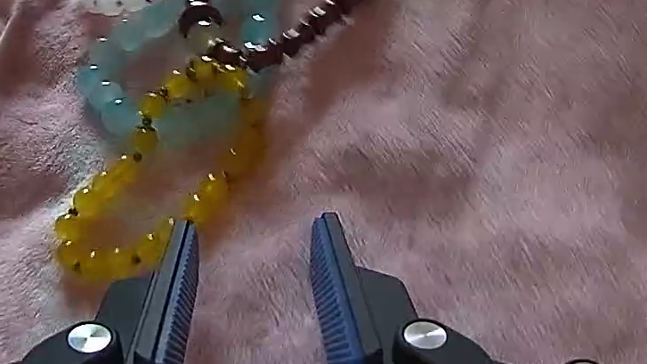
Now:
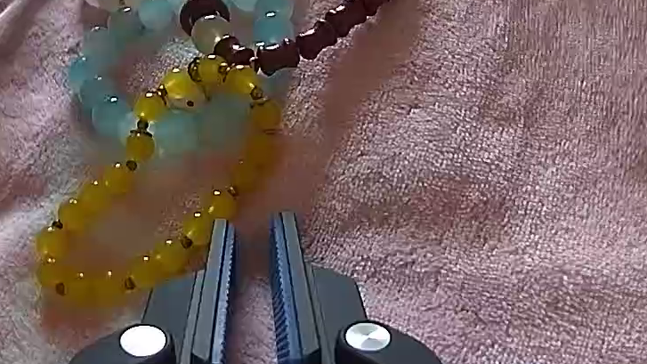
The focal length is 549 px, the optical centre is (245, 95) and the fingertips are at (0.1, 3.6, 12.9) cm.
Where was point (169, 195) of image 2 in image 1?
[172, 181]
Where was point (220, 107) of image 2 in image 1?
[214, 103]
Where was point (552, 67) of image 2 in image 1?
[511, 55]
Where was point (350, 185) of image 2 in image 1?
[330, 166]
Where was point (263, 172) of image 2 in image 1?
[255, 158]
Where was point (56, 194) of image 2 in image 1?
[73, 190]
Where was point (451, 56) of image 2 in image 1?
[420, 49]
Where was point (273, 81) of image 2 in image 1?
[261, 78]
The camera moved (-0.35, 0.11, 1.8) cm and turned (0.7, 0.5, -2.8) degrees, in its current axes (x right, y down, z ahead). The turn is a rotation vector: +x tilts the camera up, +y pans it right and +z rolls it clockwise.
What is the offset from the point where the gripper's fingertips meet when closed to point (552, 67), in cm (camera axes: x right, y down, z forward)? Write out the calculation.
Same point in image 1: (511, 55)
Lens distortion: too large to triangulate
Depth ≈ 11.7 cm
Right of the camera ≈ 7.4 cm
Down from the camera ≈ -0.7 cm
Offset = (right, down, depth) - fingertips = (7.4, -0.7, 11.7) - (0.1, 3.6, 12.9) = (7.3, -4.3, -1.2) cm
Between the fingers? no
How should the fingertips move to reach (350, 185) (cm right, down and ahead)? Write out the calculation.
Same point in image 1: (330, 166)
Lens distortion: small
With the camera's turn undone = (330, 166) rotated by (-0.7, -0.5, 2.8) degrees = (322, 177)
Disparity in x = 322 - 350 = -28 px
Pixels from centre = 322 - 245 = 77 px
Depth = (focal length · move right - pixels from centre · move ahead) / disparity = (549 · (-0.35) - 77 · 1.8) / (-28) = (-192.15 - 138.6) / (-28) = -330.75 / (-28) = 11.8 cm
Right of the camera = (x - centre x) · depth / focal length = (350 - 245) · 11.8 / 549 = 2.3 cm
Down from the camera = (y - centre y) · depth / focal length = (185 - 95) · 11.8 / 549 = 1.9 cm
Offset = (right, down, depth) - fingertips = (2.3, 1.9, 11.8) - (0.1, 3.6, 12.9) = (2.2, -1.7, -1.1) cm
Between the fingers? no
